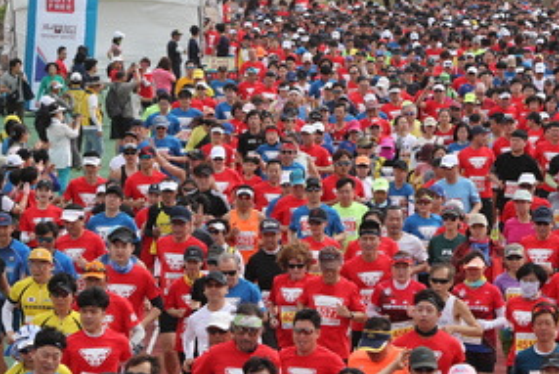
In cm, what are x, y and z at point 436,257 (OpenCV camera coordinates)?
(113, 50, 1290)

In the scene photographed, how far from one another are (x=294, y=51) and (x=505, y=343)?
68.2ft

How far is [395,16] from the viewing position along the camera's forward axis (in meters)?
43.2

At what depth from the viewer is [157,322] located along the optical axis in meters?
13.7

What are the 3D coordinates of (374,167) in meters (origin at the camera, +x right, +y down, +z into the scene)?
(0.90, -0.19, 17.14)

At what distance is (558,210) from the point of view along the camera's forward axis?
47.8 ft

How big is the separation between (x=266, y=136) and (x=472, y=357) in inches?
232

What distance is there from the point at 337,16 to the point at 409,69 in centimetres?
2169

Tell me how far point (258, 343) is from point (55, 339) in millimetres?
1181

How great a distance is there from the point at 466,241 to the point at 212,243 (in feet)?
6.00

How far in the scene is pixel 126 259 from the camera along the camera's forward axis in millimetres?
12304

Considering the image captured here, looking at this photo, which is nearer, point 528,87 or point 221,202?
point 221,202

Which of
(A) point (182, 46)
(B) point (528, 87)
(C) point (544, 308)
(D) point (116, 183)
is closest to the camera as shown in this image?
(C) point (544, 308)

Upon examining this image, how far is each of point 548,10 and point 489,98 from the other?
1298 inches

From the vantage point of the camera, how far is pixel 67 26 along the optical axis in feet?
92.0

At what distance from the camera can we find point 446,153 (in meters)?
16.4

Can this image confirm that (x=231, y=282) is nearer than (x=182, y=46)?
Yes

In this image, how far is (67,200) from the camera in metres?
15.4

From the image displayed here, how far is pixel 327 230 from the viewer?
13.8m

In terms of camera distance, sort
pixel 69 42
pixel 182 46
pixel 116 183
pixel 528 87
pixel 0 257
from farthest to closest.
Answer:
pixel 182 46, pixel 69 42, pixel 528 87, pixel 116 183, pixel 0 257

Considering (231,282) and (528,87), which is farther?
(528,87)

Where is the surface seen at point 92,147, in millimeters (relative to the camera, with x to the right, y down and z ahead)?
(-2361, -498, 23100)

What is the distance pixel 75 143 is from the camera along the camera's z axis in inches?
973
